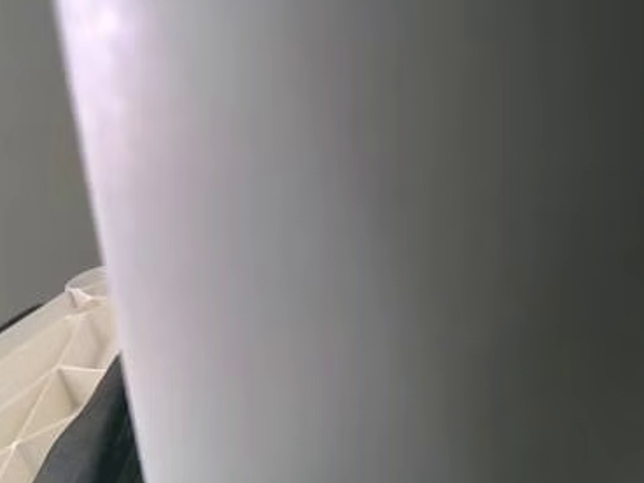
The spot at [489, 125]: more than 60 mm from the lens or not? No.
Tell me how far into the scene the spot at [534, 310] sits, measured from the camera. Use mm. Approx. 45 mm.
Estimate the distance that separates the spot at [308, 119] and the spot at [231, 125]. Use mm. Approx. 5 mm.
More than 120 mm between the camera and the spot at [65, 480]? No.
